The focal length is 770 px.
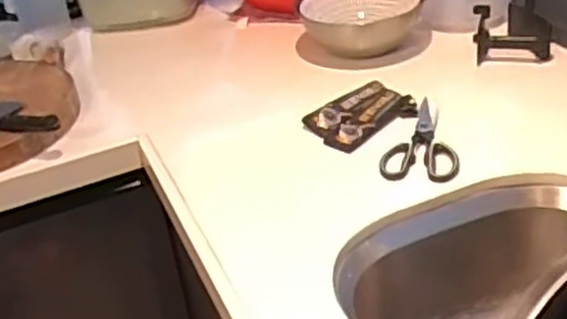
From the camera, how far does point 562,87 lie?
114.9 centimetres

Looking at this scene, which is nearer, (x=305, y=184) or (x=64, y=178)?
(x=64, y=178)

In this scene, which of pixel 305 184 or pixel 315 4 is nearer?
pixel 315 4

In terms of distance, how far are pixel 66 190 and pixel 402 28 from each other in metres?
0.593

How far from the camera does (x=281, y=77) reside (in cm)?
160.4

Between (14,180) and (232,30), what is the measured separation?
0.617m

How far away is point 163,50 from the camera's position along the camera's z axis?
1.541 metres

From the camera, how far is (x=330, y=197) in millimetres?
1632

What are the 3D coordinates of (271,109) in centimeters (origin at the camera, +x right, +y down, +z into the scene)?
(-2.5, -10.6, 162.6)

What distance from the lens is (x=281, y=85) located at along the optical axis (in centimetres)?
160.9

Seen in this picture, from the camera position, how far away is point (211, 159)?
1638 millimetres

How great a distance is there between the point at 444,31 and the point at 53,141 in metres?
0.686

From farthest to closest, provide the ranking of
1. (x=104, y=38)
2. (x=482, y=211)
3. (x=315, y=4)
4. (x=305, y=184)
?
1. (x=305, y=184)
2. (x=104, y=38)
3. (x=315, y=4)
4. (x=482, y=211)

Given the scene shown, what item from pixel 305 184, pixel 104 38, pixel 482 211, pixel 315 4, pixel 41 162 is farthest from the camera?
pixel 305 184

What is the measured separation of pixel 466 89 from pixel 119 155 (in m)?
0.547

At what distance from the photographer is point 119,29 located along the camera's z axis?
58.38 inches

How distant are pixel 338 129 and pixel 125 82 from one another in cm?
61.5

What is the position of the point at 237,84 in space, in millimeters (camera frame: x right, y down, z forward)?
(-98, -159, 1608)

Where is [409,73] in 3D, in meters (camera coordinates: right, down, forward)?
(0.207, -0.141, 1.267)

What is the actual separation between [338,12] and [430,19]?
18.2 cm

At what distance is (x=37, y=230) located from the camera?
178.2 cm

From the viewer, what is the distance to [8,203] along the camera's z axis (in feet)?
3.671
